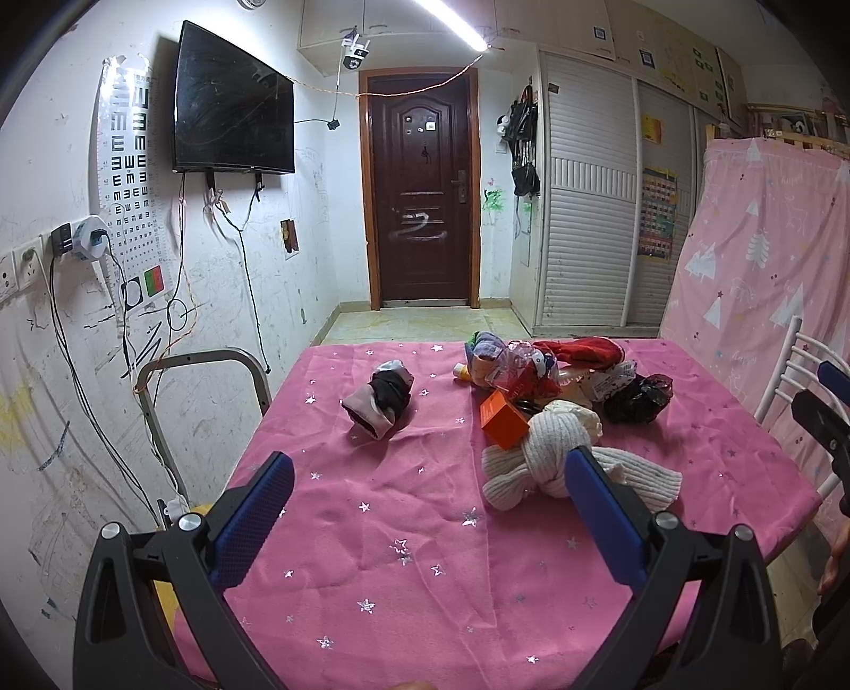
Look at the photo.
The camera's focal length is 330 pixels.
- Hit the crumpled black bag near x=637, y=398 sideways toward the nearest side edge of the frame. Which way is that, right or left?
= right
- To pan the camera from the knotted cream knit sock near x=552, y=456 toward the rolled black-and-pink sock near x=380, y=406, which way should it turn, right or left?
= left
